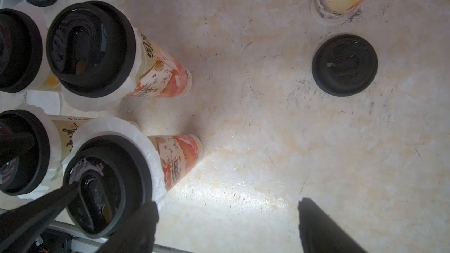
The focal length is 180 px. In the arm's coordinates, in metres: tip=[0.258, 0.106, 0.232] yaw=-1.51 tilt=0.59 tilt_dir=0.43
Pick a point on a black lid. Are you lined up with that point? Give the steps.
Black lid: pixel (345, 61)
Going straight down, the gripper lands at: (257, 156)
Gap right in the image ≈ 0.134 m
Gap up in the image ≈ 0.140 m
Image right, in the arm's axes = (cos(yaw), sin(yaw)) = (cos(-1.51), sin(-1.51)) = (0.061, -0.998)
Image up, in the arm's axes = (-sin(yaw), cos(yaw)) = (0.998, 0.061)
Move = gap right * image right + gap up * image up = 0.134 * (0.061, -0.998) + 0.140 * (0.998, 0.061) = (0.148, -0.125) m
New position = tip + move = (0.258, 0.106) + (0.148, -0.125) = (0.406, -0.019) m
Length of the move = sqrt(0.148^2 + (-0.125)^2) = 0.194 m
Lined up (within 0.02 m)? 0.194 >= 0.02, so no
